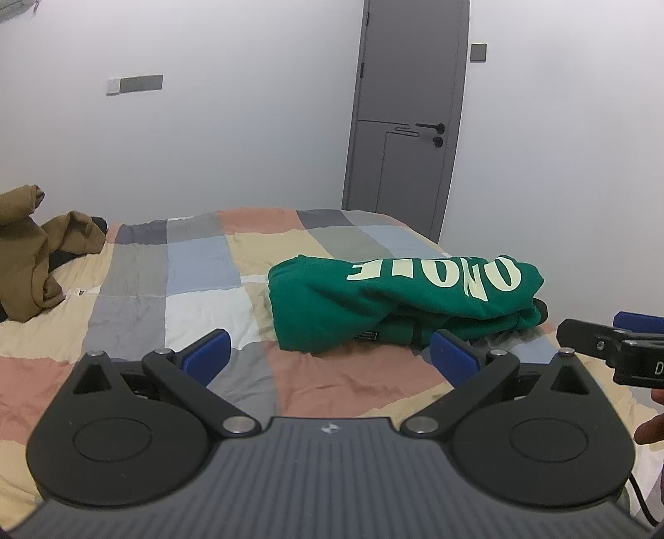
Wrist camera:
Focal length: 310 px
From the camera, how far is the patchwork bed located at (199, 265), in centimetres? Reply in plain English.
In camera coordinates, the patchwork bed located at (199, 265) has a depth of 69.7 centimeters.

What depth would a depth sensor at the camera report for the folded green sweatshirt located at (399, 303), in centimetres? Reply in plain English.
Measured from the camera, the folded green sweatshirt located at (399, 303) is 48.8 centimeters away.

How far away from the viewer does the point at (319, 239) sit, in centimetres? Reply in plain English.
Relative to the camera, the point at (319, 239) sits at a depth of 87.1 centimeters.

